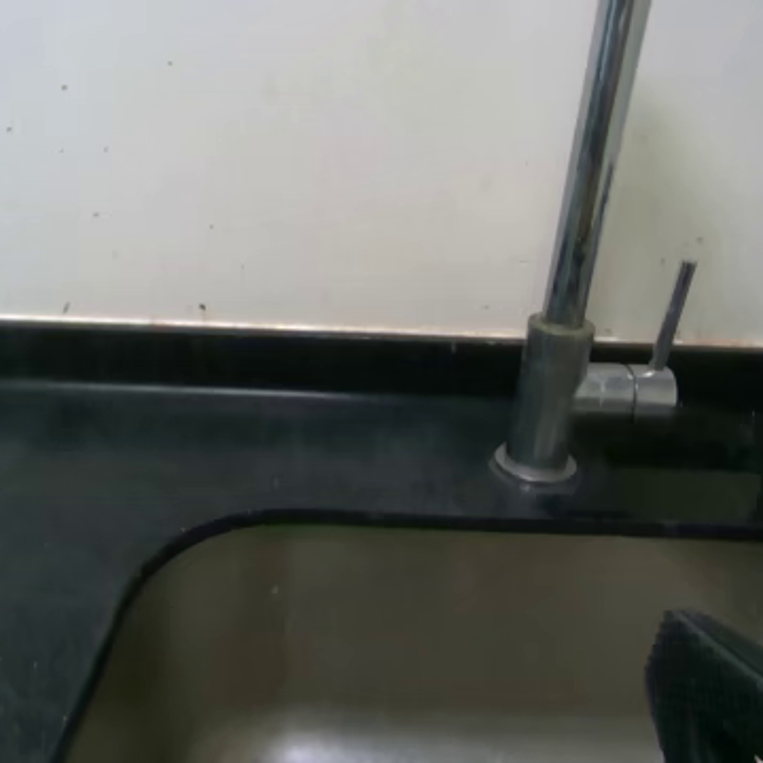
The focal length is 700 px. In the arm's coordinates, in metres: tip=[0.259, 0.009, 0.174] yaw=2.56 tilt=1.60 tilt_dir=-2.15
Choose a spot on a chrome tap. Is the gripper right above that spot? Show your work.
Chrome tap: pixel (583, 253)
Where the gripper would land: below the image
Offset right in the image ~ 0.138 m
Offset up in the image ~ 0.294 m
Image right, in the arm's axes = (cos(yaw), sin(yaw)) = (cos(2.56), sin(2.56)) = (-0.836, 0.549)
Image up, in the arm's axes = (-sin(yaw), cos(yaw)) = (-0.549, -0.836)
Move = offset right * image right + offset up * image up = 0.138 * (-0.836, 0.549) + 0.294 * (-0.549, -0.836) = (-0.277, -0.170) m
Target = tip + move = (0.259, 0.009) + (-0.277, -0.170) = (-0.018, -0.161) m
Distance to move = sqrt((-0.277)**2 + (-0.170)**2) = 0.325 m
Lined up (within 0.02 m)? 0.325 >= 0.02, so no
